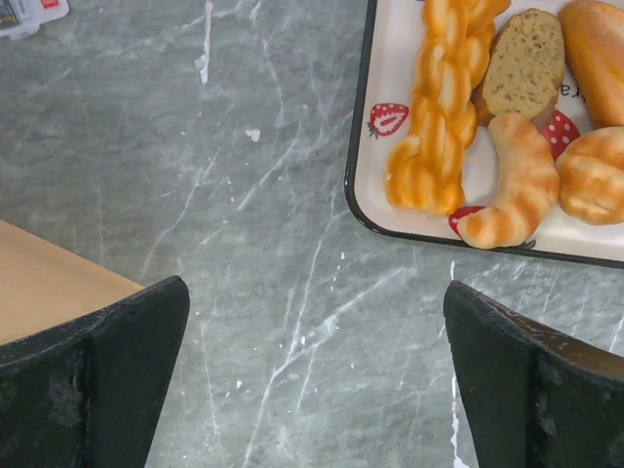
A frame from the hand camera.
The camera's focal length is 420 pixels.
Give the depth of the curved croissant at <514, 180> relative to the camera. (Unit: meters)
about 0.344 m
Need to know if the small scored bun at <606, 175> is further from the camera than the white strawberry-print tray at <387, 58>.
no
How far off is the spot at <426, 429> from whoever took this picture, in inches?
about 14.5 in
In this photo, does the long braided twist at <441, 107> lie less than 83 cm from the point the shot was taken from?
yes
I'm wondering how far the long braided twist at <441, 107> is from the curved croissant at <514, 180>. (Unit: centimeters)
about 8.8 cm
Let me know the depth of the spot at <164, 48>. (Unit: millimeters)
about 389 mm
